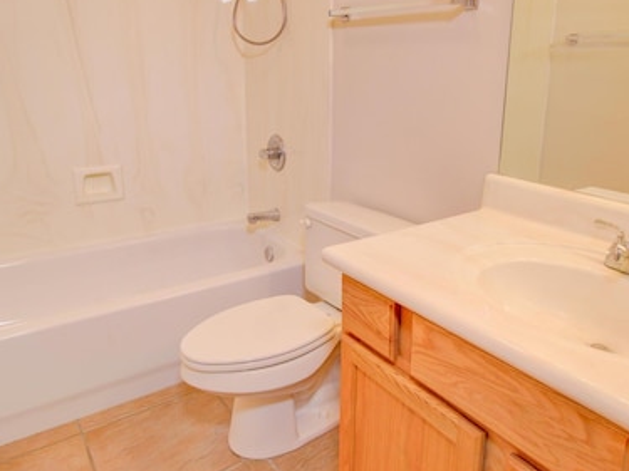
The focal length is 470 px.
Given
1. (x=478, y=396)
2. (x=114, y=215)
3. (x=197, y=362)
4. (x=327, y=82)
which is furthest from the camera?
(x=114, y=215)

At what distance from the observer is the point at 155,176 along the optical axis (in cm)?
237

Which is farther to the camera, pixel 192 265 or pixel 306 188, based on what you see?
pixel 192 265

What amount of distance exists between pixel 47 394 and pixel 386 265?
1359mm

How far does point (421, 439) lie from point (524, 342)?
1.15 ft

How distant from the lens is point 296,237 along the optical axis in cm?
221

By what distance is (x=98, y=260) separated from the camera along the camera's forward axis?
7.47ft

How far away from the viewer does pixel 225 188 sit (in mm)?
2563

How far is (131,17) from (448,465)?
6.96 feet

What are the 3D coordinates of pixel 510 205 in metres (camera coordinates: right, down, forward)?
(0.53, -0.08, 1.21)

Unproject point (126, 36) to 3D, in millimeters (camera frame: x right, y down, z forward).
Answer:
(-805, -880, 2128)

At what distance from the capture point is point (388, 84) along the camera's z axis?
1544mm

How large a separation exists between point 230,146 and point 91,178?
0.65 meters

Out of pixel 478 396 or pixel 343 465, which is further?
pixel 343 465

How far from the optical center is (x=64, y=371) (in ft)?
5.69

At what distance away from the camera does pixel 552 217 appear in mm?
1114

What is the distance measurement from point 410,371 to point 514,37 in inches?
34.4

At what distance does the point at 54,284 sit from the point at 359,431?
165cm

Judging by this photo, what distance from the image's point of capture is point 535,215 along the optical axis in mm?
1151

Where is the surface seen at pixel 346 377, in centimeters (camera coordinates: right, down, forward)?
(8, 32, 110)

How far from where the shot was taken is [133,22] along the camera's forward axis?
212cm

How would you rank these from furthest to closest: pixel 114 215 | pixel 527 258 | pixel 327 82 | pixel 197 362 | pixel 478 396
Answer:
pixel 114 215, pixel 327 82, pixel 197 362, pixel 527 258, pixel 478 396

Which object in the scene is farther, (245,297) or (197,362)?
(245,297)
